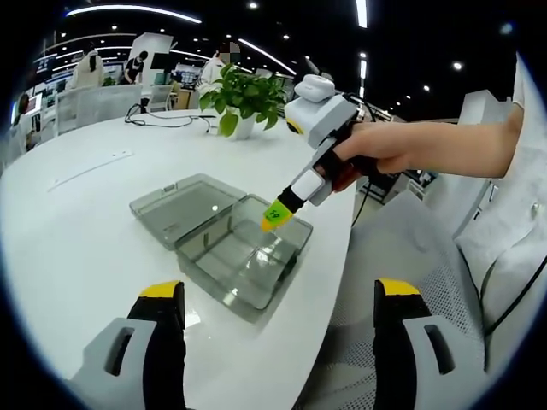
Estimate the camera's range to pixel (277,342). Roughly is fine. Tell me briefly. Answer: The range from the camera to pixel (277,342) is 15 cm.
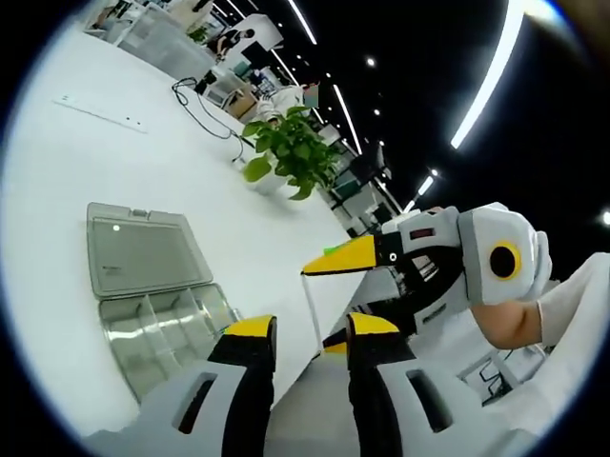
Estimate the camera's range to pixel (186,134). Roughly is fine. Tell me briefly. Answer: The range from the camera to pixel (186,134) is 45 cm.
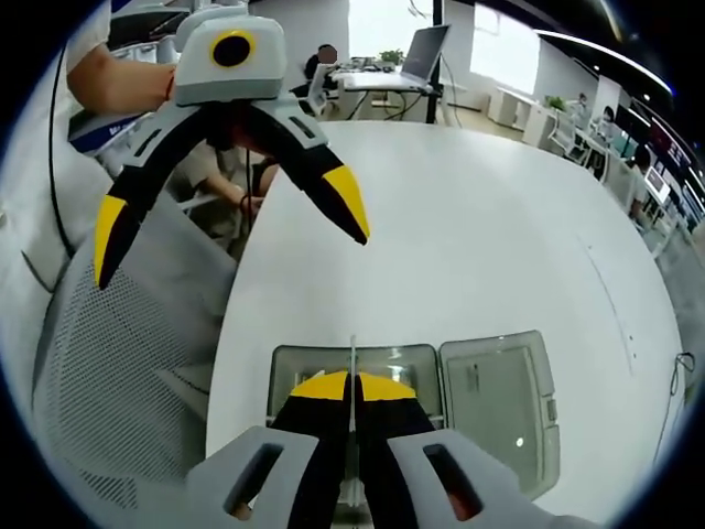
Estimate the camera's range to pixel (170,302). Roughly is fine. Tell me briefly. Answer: The range from the camera to pixel (170,302) is 18 cm.
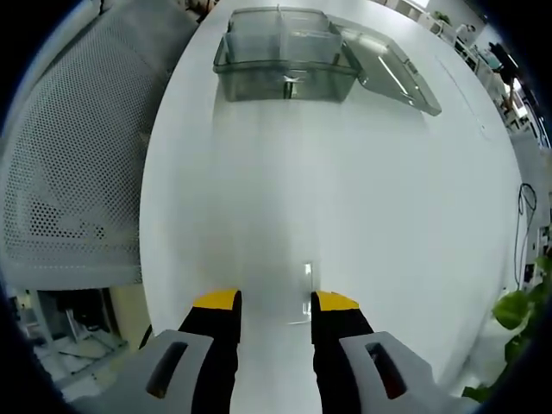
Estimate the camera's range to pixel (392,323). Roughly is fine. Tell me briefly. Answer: The range from the camera to pixel (392,323) is 11 cm.
